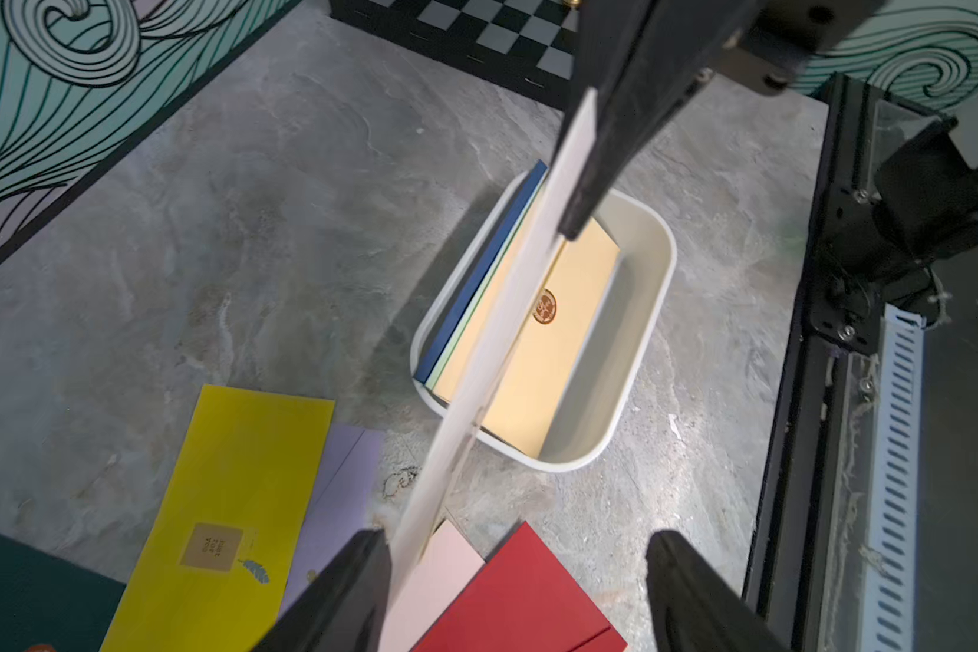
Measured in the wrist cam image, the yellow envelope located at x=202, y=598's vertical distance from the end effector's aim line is 205 mm down.
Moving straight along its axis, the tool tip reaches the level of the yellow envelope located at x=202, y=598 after 106 mm.
